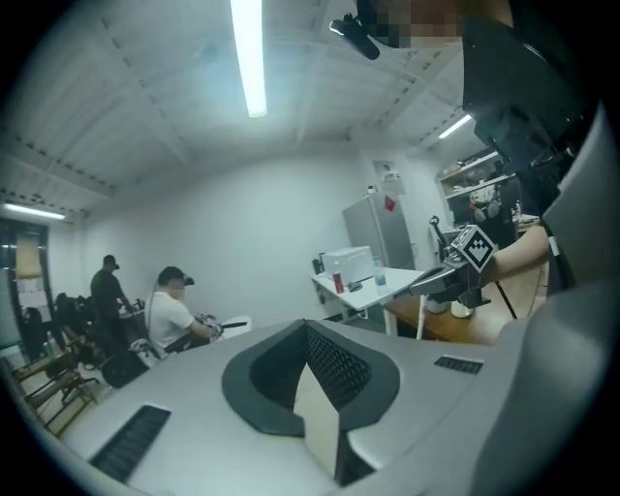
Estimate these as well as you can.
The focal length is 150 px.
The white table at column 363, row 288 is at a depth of 95cm.
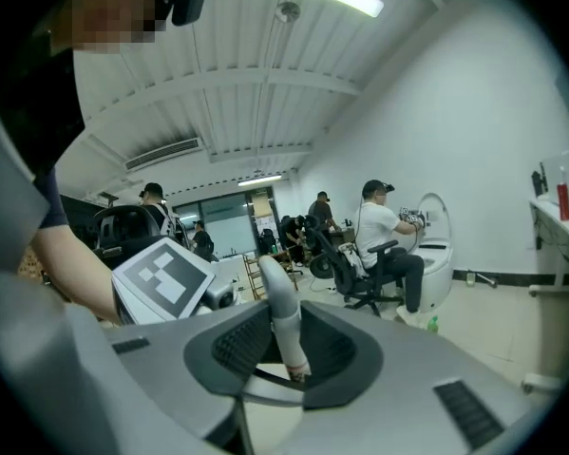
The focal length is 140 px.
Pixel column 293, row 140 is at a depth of 301cm.
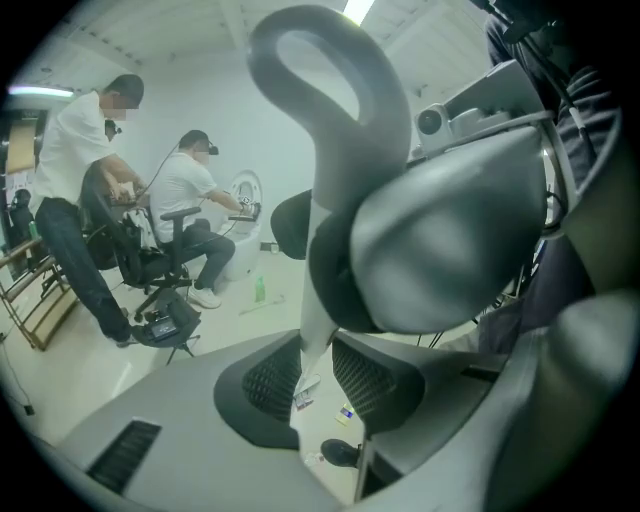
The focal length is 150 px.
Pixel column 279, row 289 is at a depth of 133cm.
